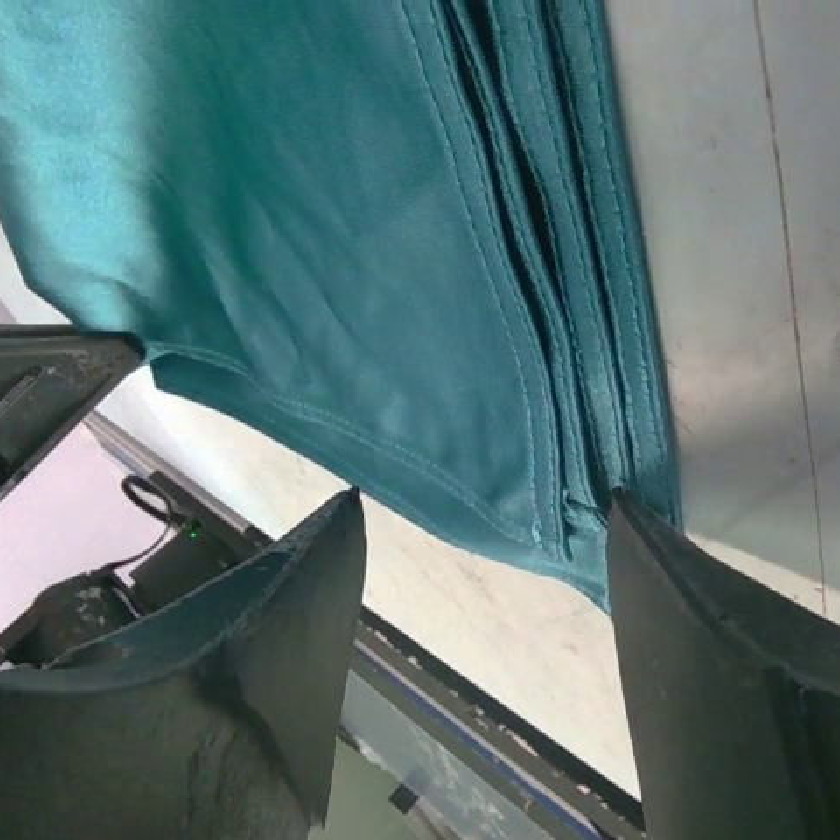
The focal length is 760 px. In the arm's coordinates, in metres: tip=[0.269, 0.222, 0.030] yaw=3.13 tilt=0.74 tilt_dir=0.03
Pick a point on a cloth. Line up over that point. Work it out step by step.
Cloth: pixel (308, 182)
Spot straight below the gripper: (527, 465)
Offset right in the picture ≈ -0.059 m
Offset up in the picture ≈ 0.038 m
Picture right, in the arm's axes = (cos(yaw), sin(yaw)) = (cos(3.13), sin(3.13)) = (-1.000, 0.012)
Picture up, in the arm's axes = (-sin(yaw), cos(yaw)) = (-0.012, -1.000)
Move = offset right × picture right + offset up × picture up = -0.059 × (-1.000, 0.012) + 0.038 × (-0.012, -1.000) = (0.059, -0.039) m
Goal = tip + move = (0.269, 0.222) + (0.059, -0.039) = (0.328, 0.183) m
Distance to move = √(0.059² + (-0.039)²) = 0.071 m
Lined up before the move (within 0.02 m)? 0.071 ≥ 0.02, so no
